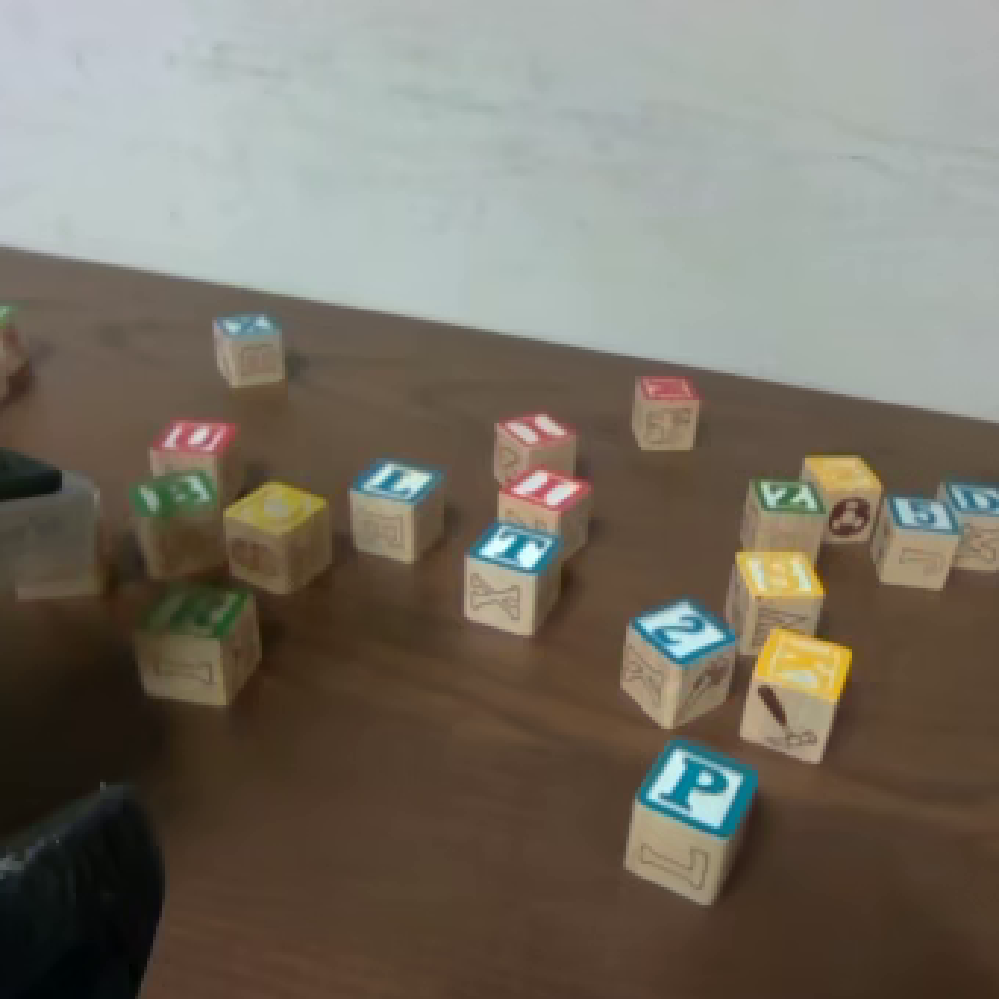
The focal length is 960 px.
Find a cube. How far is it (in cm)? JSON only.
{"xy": [689, 818], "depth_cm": 27.0}
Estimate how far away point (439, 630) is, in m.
0.375
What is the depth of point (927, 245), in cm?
55.9
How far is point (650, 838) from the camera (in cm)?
27.9
